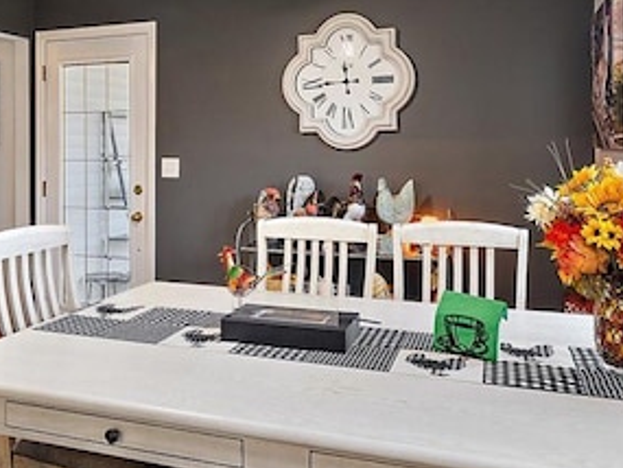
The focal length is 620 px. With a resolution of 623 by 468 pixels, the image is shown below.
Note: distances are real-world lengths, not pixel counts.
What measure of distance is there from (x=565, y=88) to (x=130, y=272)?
110 inches

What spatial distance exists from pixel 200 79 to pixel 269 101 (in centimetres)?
49

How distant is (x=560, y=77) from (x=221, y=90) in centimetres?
190

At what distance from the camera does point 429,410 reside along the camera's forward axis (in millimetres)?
1233

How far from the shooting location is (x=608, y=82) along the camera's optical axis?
2.45 meters

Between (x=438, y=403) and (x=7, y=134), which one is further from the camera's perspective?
(x=7, y=134)

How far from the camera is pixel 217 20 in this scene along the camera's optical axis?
144 inches

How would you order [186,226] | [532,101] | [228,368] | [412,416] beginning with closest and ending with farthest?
[412,416], [228,368], [532,101], [186,226]

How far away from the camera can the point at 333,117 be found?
348cm

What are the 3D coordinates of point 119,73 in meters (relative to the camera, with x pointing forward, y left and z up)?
(3.91, 1.25, 1.05)

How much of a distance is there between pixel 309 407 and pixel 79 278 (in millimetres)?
3333

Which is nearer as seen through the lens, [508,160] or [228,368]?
[228,368]

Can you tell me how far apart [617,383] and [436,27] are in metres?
2.35

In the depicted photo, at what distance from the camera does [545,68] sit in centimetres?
311

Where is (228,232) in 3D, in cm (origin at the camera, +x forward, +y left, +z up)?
(377, 51, 2)

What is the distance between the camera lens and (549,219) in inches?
54.5

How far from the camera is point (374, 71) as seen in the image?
3.38 m

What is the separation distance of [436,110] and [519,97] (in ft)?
1.40

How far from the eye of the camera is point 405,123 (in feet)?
11.0

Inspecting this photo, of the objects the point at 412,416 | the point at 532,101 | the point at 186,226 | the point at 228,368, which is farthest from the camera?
the point at 186,226

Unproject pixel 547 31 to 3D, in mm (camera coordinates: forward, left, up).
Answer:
(3076, -1194, 1034)

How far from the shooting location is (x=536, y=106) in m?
3.16

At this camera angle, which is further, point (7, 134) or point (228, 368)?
point (7, 134)
